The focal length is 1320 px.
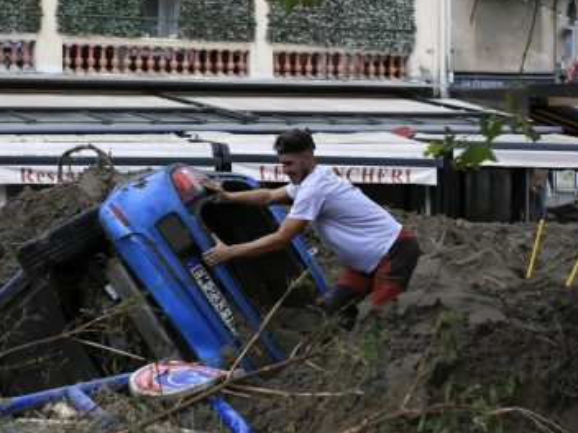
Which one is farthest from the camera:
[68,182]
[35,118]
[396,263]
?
[35,118]

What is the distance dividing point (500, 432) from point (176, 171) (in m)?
3.16

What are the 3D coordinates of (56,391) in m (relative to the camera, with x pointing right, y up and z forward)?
(-1.00, -0.75, 5.65)

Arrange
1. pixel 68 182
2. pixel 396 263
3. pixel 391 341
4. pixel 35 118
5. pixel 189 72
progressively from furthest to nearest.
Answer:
pixel 189 72 → pixel 35 118 → pixel 68 182 → pixel 396 263 → pixel 391 341

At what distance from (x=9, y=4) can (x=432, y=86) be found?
8.00 meters

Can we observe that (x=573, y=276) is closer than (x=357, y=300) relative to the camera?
No

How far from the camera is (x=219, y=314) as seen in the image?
269 inches

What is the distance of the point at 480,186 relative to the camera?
22.6m

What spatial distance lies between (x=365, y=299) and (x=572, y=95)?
1600cm

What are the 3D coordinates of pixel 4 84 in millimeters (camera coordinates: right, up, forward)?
(-4549, 2114, 20974)

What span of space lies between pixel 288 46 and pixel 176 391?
1828 centimetres

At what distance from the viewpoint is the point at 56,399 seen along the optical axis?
5.58 m

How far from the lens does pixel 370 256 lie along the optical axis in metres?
7.38

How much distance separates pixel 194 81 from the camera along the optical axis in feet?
73.0

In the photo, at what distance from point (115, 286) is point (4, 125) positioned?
1118cm

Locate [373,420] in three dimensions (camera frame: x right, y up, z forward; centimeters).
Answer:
(29, -71, 457)

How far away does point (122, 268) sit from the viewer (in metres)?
6.82

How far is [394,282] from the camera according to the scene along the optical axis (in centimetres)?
741

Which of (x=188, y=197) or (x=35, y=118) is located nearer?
(x=188, y=197)

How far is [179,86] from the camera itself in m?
22.4

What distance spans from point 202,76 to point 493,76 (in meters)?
7.35

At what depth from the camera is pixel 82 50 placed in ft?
70.7

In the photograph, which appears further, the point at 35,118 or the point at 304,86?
the point at 304,86
